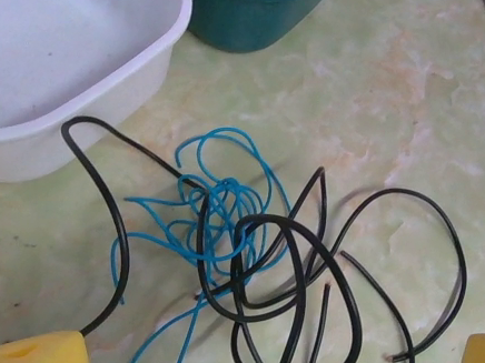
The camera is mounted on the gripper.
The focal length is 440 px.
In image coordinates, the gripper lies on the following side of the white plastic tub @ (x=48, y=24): right.
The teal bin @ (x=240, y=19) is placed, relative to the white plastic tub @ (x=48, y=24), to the right in this shot.
